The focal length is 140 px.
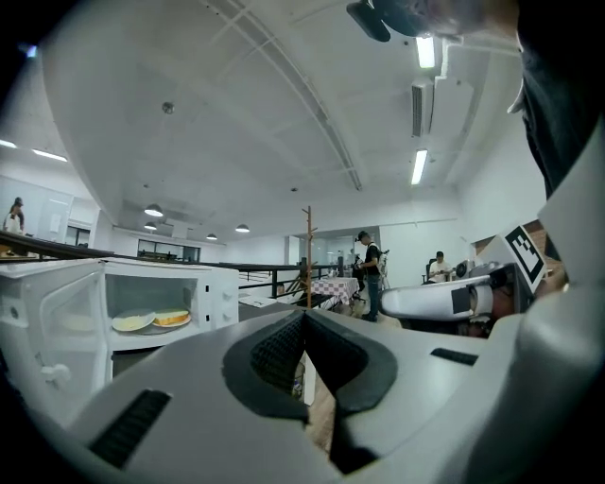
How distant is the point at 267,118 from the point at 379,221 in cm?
378.4

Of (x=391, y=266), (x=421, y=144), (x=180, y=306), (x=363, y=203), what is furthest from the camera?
(x=363, y=203)

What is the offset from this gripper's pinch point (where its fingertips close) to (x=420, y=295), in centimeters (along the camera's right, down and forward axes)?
(8.9, -1.0, -1.6)

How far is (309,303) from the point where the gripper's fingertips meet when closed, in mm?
1499

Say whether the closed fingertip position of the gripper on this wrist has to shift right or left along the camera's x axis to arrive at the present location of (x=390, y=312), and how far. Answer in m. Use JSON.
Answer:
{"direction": "right", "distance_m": 0.071}

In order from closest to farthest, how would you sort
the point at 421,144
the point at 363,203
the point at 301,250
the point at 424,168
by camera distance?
1. the point at 421,144
2. the point at 424,168
3. the point at 363,203
4. the point at 301,250

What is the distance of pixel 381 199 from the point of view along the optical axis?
3908 millimetres

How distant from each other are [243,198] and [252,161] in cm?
190.4

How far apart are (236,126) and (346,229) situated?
3869 mm

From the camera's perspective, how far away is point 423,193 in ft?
10.840

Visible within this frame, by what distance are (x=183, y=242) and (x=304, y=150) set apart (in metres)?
5.938

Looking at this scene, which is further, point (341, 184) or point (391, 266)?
point (341, 184)

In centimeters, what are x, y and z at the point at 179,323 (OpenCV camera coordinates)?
(-40.5, 26.8, 35.0)

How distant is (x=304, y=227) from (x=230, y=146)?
3.300 meters

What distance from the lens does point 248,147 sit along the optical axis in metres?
2.757

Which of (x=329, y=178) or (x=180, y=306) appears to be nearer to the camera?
(x=180, y=306)

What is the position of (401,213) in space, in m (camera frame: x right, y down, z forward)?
(2.860, -0.858, 3.603)

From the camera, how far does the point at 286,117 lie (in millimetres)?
2111

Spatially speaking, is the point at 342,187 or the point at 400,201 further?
the point at 342,187

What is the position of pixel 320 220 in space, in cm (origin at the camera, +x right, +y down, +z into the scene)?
(64.2, -74.6, 474.4)

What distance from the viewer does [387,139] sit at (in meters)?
2.320

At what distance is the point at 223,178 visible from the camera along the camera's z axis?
11.943 feet

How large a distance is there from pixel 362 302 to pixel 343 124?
4.099m

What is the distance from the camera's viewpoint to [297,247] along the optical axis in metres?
5.459

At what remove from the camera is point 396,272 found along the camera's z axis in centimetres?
353.8

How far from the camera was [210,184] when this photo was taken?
3.794m

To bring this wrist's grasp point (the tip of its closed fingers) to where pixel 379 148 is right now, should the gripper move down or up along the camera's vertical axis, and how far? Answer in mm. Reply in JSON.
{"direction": "up", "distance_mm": 2154}
